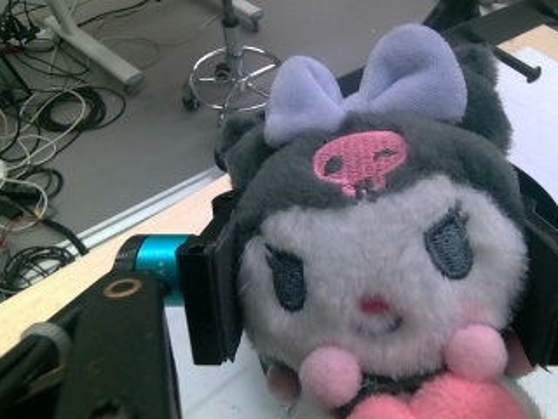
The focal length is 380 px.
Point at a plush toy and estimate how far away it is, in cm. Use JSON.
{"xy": [379, 215], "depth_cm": 7.4}
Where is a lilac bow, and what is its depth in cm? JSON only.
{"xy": [412, 82], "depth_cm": 8.9}
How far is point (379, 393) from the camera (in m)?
0.07
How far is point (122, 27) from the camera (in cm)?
153.0
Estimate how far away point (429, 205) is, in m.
0.07
